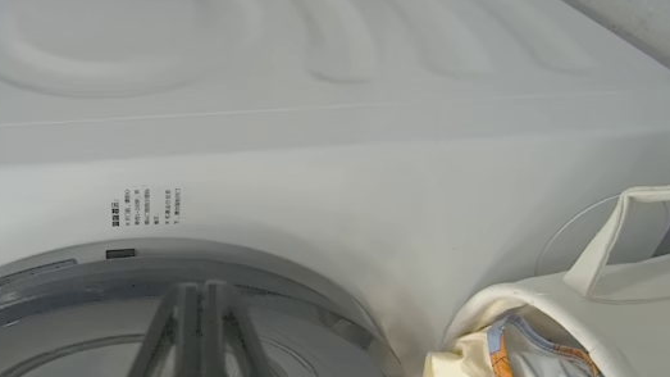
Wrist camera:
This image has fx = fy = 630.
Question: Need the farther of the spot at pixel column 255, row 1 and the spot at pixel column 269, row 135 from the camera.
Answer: spot at pixel column 255, row 1

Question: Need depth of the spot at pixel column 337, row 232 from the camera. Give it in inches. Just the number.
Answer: 18.3

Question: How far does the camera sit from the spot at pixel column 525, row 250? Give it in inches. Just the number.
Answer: 21.3

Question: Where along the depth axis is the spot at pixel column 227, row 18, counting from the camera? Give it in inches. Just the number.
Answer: 22.1

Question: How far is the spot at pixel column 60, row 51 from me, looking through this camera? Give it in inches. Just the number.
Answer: 18.6

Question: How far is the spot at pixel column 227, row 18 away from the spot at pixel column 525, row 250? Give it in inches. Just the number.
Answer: 12.5

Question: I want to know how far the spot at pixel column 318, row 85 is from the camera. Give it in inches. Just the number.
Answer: 19.1

